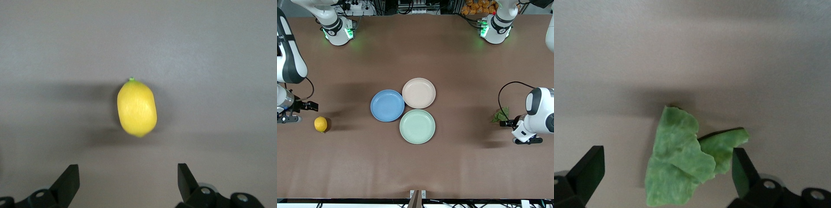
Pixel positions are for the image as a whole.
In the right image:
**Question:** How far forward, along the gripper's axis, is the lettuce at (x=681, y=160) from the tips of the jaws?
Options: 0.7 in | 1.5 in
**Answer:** 1.5 in

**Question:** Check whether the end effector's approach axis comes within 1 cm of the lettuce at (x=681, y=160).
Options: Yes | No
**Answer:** No

